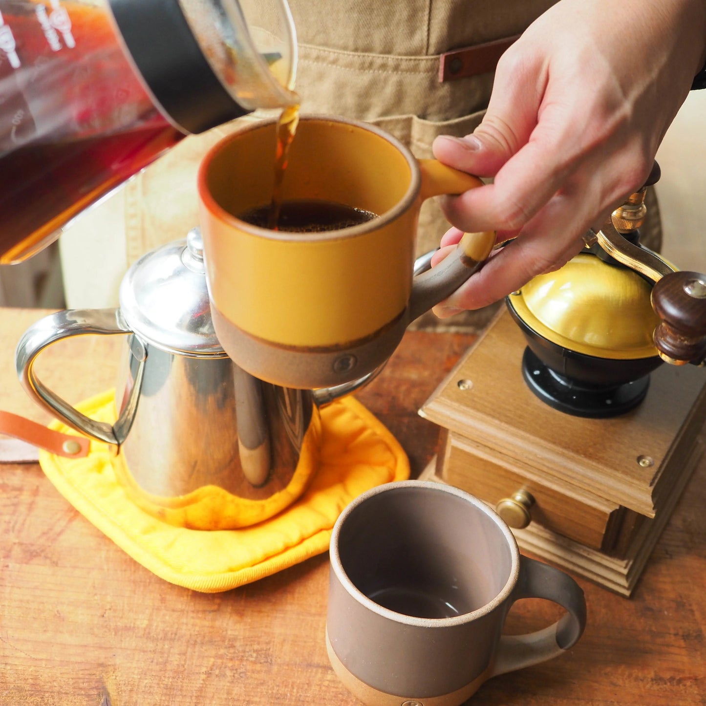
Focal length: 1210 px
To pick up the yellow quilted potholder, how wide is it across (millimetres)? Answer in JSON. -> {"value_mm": 175}
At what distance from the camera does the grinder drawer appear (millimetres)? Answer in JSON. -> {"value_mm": 657}
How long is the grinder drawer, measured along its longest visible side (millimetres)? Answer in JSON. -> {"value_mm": 106}
